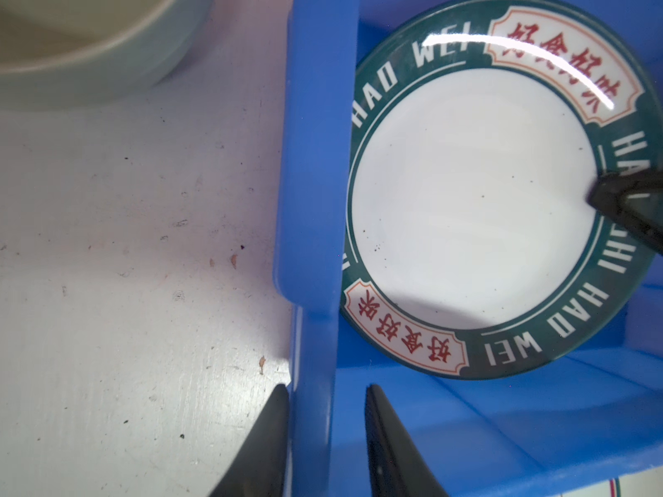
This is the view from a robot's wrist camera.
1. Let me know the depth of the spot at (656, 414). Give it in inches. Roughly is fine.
6 in
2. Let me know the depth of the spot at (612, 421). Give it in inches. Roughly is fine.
6 in
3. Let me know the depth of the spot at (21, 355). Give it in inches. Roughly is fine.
5 in
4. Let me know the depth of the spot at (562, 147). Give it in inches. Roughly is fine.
6 in
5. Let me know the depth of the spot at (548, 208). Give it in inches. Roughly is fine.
7 in
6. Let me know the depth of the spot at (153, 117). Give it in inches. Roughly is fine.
6 in
